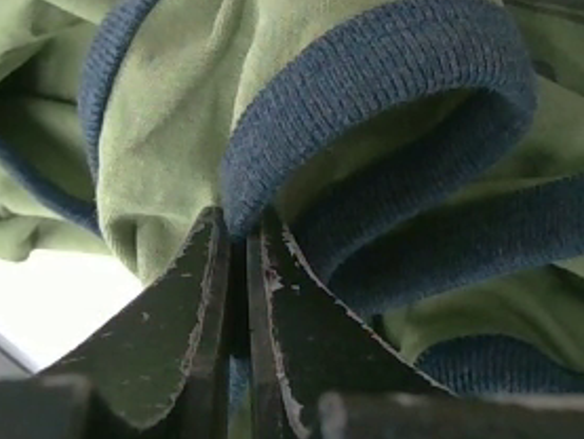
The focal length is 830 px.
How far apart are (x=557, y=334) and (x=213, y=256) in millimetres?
80

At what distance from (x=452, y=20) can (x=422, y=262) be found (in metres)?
0.058

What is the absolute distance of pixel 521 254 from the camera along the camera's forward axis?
0.156 meters

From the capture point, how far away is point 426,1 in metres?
0.124

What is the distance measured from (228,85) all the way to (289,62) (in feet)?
0.062

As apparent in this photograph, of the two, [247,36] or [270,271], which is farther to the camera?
[247,36]

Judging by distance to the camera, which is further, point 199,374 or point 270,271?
point 270,271

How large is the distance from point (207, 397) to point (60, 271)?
225mm

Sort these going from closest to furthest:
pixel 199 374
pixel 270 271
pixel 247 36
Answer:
pixel 199 374 → pixel 270 271 → pixel 247 36

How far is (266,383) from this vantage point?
0.260ft

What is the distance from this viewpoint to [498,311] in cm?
16.8

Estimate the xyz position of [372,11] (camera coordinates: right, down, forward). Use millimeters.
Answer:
(12, -32, 124)

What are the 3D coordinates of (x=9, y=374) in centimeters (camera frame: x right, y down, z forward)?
(-10.8, 5.8, 32.0)

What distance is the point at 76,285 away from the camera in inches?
11.10

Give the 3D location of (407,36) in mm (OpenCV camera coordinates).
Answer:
(17, -27, 122)

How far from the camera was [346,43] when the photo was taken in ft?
0.402

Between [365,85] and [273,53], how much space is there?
0.055 ft

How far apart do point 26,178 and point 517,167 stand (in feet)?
0.466

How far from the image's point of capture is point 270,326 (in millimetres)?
93

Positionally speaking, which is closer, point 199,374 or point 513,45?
point 199,374

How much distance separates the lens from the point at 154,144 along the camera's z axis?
0.144m

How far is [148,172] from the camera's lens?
14.6 cm

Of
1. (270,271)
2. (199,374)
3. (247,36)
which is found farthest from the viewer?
(247,36)
